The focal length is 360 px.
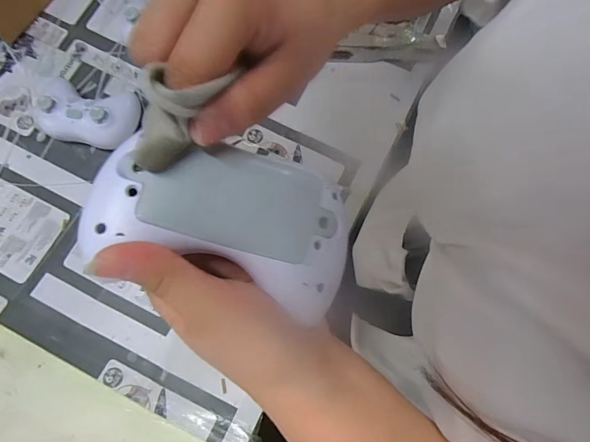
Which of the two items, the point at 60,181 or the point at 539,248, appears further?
the point at 60,181

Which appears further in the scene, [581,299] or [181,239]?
[181,239]

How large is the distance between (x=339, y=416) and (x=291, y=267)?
7.0 centimetres

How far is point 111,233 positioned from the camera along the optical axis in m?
0.14

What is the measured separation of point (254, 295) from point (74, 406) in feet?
1.16

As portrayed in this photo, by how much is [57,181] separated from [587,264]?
0.50m

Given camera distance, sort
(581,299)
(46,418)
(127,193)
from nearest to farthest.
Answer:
(581,299)
(127,193)
(46,418)

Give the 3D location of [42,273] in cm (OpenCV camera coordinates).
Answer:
(-28.4, 5.9, 41.0)

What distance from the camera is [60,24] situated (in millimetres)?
488

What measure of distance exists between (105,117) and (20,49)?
0.19 metres

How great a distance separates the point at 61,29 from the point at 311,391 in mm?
561

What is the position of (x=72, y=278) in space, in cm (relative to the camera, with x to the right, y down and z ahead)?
(-24.9, 6.4, 40.9)

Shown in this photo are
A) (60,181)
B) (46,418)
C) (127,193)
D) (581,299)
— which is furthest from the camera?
(60,181)

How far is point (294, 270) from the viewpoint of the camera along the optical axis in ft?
0.50

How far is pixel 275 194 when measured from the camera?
15.7 centimetres

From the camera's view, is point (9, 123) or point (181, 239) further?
point (9, 123)

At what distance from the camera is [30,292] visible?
0.40 metres

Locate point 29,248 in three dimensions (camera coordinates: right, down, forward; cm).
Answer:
(-30.5, 3.1, 41.9)

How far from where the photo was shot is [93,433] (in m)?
0.38

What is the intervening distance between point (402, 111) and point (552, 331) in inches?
14.96

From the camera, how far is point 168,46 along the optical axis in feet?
0.42

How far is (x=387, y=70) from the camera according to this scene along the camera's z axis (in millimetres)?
464

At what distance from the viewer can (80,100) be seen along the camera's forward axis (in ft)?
1.37
